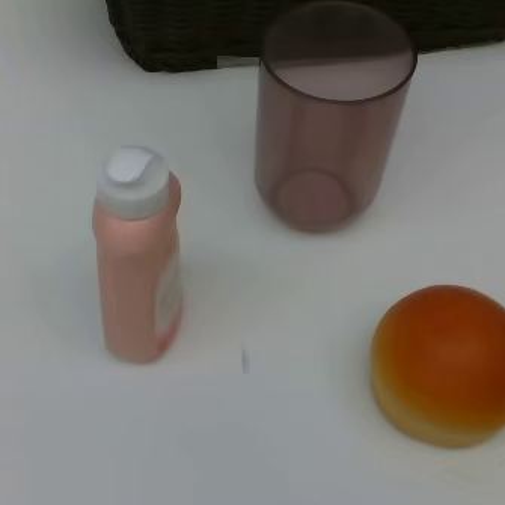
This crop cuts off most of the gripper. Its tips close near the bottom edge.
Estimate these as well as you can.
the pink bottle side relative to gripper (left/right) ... left
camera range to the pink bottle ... 351 mm
